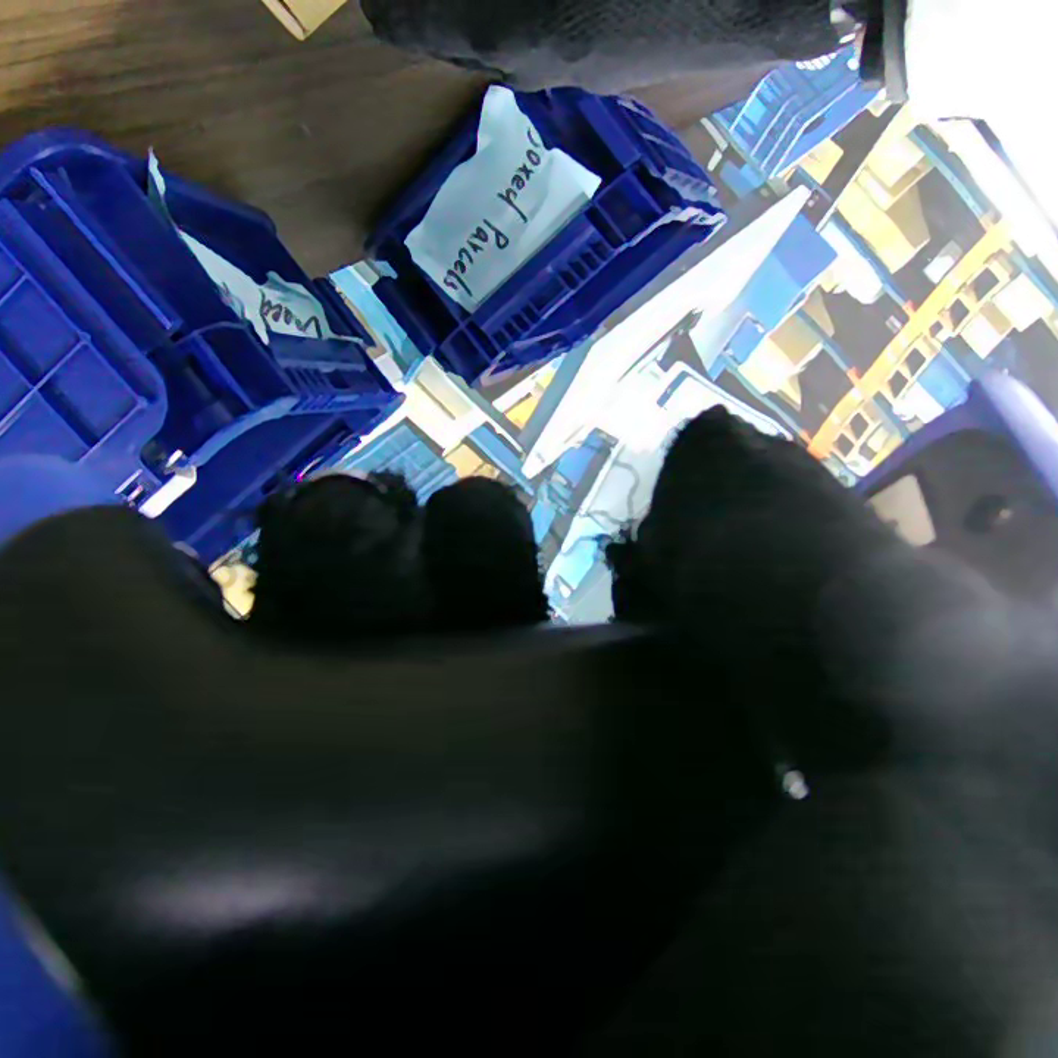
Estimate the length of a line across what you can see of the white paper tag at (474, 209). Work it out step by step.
Real size ≈ 12.3 cm
Opposite edges: (418, 265), (543, 141)
Size in pixels = √((543 - 418)² + (265 - 141)²) = 176 px
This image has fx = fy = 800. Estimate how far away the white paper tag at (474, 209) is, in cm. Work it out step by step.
Distance from the camera = focal length × real size / size in pixels = 800 × 12.3 / 176 = 55.9 cm
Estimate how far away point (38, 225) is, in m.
0.270
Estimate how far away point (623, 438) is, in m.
0.816
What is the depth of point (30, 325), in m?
0.276
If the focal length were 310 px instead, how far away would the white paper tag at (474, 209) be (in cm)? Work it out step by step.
Distance from the camera = focal length × real size / size in pixels = 310 × 12.3 / 176 = 21.7 cm
